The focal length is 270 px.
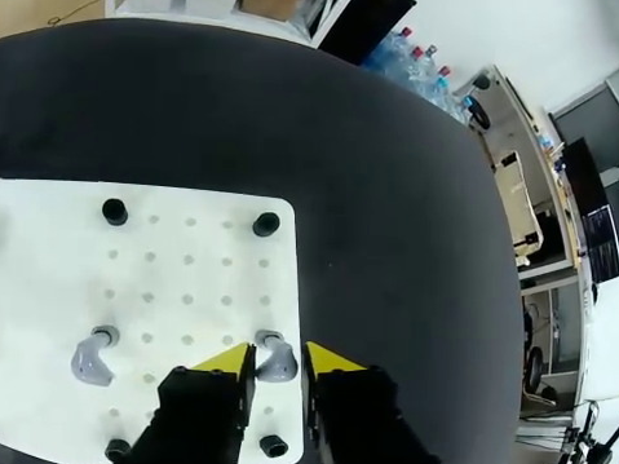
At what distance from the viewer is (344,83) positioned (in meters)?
0.245

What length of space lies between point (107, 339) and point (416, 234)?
22.7cm

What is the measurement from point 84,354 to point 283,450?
10.4cm

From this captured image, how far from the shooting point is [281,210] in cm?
15.9

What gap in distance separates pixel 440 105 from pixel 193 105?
1509 millimetres

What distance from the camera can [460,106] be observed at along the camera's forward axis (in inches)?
52.76

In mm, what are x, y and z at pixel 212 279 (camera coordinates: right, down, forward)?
(-48, 24, 129)

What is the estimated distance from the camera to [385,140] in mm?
243

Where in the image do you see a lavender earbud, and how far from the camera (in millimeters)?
[275, 358], 94 millimeters

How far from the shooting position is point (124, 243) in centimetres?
11.2

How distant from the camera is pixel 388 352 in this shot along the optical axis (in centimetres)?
17.2

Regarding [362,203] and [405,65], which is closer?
[362,203]

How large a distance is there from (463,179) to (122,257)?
35.5 cm

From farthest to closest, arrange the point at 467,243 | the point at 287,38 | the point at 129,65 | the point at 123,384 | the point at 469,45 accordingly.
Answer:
1. the point at 469,45
2. the point at 287,38
3. the point at 467,243
4. the point at 129,65
5. the point at 123,384

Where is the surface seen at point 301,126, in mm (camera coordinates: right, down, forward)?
(-5, -81, 198)

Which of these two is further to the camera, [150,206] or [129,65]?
[129,65]

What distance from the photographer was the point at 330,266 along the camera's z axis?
0.559 ft

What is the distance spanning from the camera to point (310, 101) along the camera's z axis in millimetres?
212

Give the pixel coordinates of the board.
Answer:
[34,269]
